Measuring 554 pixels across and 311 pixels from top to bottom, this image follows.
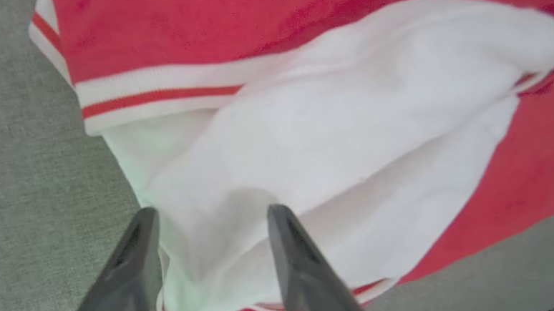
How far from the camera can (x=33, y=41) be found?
125 millimetres

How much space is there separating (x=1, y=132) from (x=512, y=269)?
0.290 metres

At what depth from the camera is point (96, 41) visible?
0.111 meters

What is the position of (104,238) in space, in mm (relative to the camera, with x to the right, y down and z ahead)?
(-74, 36, 140)

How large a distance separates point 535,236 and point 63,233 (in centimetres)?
26.8

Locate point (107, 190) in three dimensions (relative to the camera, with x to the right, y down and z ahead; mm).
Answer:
(-71, 15, 139)

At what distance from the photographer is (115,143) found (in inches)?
4.95

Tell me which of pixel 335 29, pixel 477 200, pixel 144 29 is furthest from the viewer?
pixel 477 200

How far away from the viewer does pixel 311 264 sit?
3.26 inches

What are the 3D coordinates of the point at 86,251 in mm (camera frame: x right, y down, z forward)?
(-82, 41, 139)

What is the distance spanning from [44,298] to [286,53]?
0.485 feet

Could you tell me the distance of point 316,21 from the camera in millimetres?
154

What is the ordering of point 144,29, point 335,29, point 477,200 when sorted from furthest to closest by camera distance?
point 477,200 → point 335,29 → point 144,29

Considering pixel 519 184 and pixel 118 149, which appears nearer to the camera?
pixel 118 149

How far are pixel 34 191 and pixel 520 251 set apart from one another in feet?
0.892

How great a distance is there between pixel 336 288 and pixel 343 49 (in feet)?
0.342

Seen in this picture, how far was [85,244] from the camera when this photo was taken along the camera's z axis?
0.138 metres

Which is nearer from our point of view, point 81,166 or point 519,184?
point 81,166

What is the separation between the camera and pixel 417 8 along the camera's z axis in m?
0.162

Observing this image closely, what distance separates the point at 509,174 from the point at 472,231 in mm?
37

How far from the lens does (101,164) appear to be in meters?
0.137

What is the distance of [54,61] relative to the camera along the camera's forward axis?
117 mm

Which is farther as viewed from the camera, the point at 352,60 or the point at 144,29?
the point at 352,60
